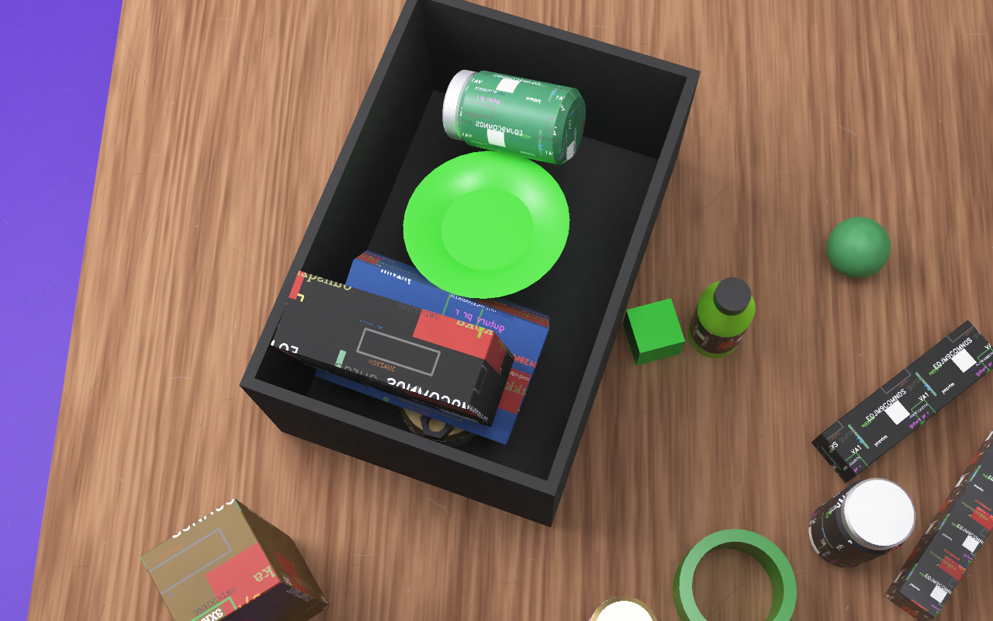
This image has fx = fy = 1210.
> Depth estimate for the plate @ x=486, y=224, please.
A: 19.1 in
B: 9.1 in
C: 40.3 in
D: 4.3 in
C
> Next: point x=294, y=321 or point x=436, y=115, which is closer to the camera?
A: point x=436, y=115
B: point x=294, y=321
B
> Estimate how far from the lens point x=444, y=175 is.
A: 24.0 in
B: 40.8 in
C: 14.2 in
B
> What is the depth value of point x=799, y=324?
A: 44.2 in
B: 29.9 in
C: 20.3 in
A
